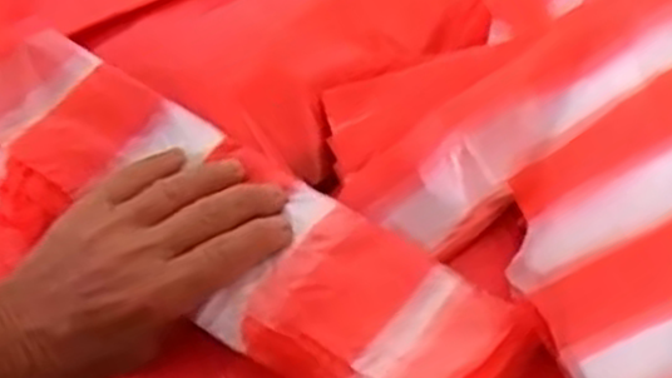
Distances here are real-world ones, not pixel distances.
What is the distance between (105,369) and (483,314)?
174 millimetres

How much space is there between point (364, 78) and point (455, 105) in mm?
68

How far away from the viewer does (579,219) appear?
43.2cm

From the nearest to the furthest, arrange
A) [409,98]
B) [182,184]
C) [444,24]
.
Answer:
[182,184], [409,98], [444,24]

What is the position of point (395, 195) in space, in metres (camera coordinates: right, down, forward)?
(0.030, 0.004, 0.481)

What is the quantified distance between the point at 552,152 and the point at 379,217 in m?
0.093

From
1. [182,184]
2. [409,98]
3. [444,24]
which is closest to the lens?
[182,184]

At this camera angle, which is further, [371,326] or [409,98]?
[409,98]

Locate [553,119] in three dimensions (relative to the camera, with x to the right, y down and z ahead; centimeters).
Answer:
(11.0, -3.5, 47.7)

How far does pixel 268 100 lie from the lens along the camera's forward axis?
1.664ft

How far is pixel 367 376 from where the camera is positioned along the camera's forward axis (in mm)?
405

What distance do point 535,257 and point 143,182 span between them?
0.617ft

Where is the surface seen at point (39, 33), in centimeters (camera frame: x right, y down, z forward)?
(-15.1, -7.9, 48.5)

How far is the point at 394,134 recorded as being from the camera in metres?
0.493

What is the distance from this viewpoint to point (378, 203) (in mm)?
482

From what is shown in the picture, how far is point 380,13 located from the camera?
0.554 meters

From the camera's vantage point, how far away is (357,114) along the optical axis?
514 mm

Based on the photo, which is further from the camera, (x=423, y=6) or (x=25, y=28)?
(x=423, y=6)

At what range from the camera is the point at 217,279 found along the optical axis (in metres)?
0.428

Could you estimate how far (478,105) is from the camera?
0.482m

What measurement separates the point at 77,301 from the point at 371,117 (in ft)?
0.620

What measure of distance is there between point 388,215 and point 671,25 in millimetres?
168

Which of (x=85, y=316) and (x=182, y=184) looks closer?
(x=85, y=316)
